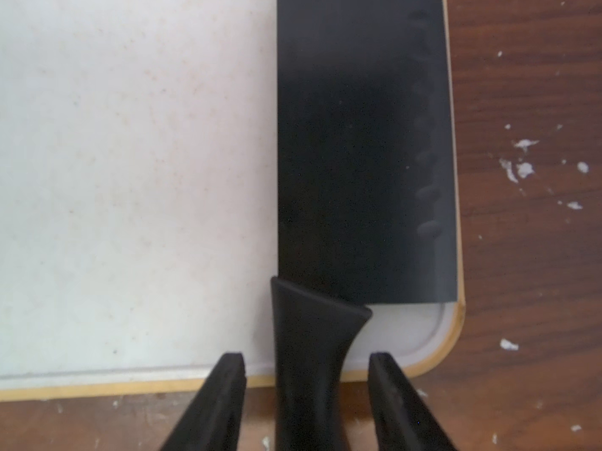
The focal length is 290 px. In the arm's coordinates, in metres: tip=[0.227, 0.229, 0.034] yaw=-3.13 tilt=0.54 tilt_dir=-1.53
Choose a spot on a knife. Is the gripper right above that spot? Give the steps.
Knife: at (358, 126)
Where the gripper would land: (295, 359)
Gap right in the image ≈ 0.023 m
Gap up in the image ≈ 0.077 m
Image right, in the arm's axes = (cos(yaw), sin(yaw)) = (cos(-3.13), sin(-3.13)) = (-1.000, -0.012)
Image up, in the arm's axes = (-sin(yaw), cos(yaw)) = (0.012, -1.000)
Move = gap right * image right + gap up * image up = 0.023 * (-1.000, -0.012) + 0.077 * (0.012, -1.000) = (-0.022, -0.077) m
Goal = tip + move = (0.227, 0.229) + (-0.022, -0.077) = (0.205, 0.152) m
Distance to move = sqrt((-0.022)^2 + (-0.077)^2) = 0.080 m
Lined up (within 0.02 m)? 0.080 >= 0.02, so no
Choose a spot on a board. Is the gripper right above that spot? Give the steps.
Board: at (75, 139)
Where the gripper would land: (295, 359)
Gap right in the image ≈ -0.090 m
Gap up in the image ≈ 0.073 m
Image right, in the arm's axes = (cos(yaw), sin(yaw)) = (cos(-3.13), sin(-3.13)) = (-1.000, -0.012)
Image up, in the arm's axes = (-sin(yaw), cos(yaw)) = (0.012, -1.000)
Move = gap right * image right + gap up * image up = -0.090 * (-1.000, -0.012) + 0.073 * (0.012, -1.000) = (0.091, -0.072) m
Goal = tip + move = (0.227, 0.229) + (0.091, -0.072) = (0.318, 0.157) m
Distance to move = sqrt(0.091^2 + (-0.072)^2) = 0.116 m
Lined up (within 0.02 m)? 0.116 >= 0.02, so no
